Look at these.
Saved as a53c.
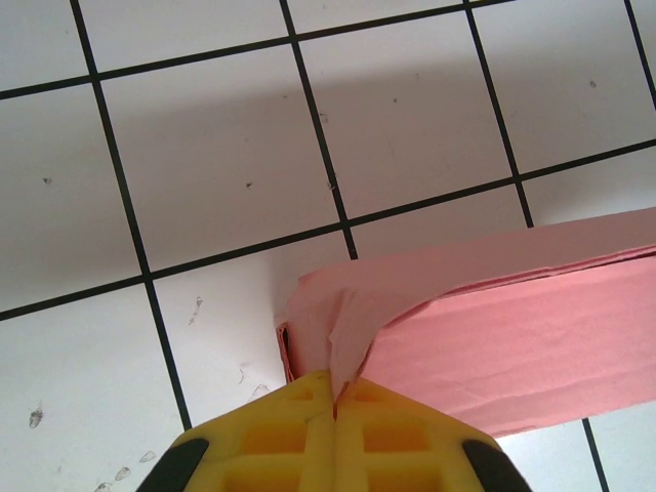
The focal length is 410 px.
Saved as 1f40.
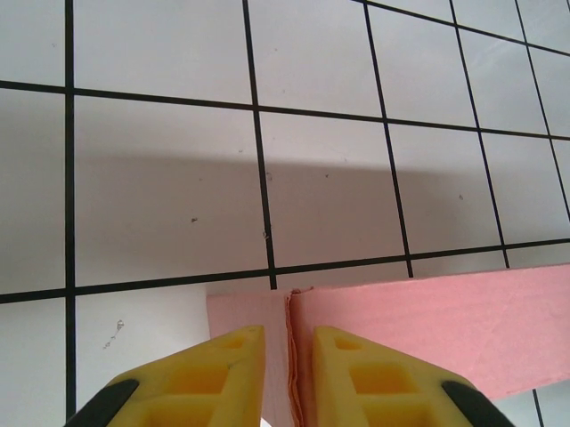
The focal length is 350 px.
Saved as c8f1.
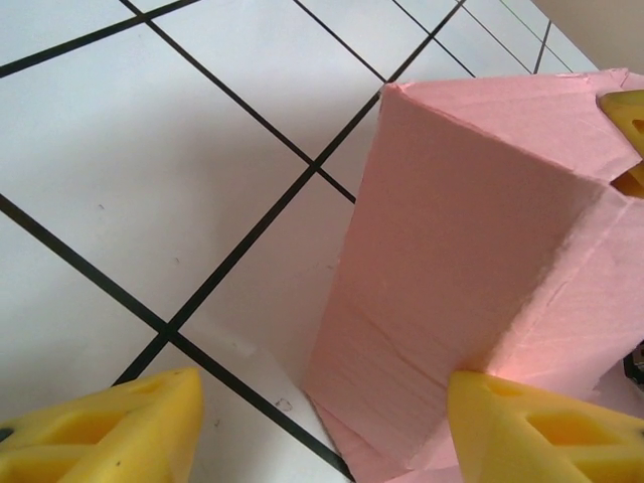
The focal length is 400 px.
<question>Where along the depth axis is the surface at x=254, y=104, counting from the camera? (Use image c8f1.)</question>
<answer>It's 18.5 centimetres away.</answer>
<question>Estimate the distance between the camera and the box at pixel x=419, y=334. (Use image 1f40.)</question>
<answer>10.6 centimetres, roughly.</answer>
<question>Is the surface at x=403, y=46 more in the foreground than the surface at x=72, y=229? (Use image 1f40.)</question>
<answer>No</answer>
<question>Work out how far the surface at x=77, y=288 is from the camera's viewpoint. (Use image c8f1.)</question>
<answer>Roughly 11.7 centimetres from the viewpoint.</answer>
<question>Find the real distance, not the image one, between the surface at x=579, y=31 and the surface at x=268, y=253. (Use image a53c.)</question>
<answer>21.9 centimetres</answer>
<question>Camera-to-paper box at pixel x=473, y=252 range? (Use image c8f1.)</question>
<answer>It's about 7.6 centimetres away.</answer>
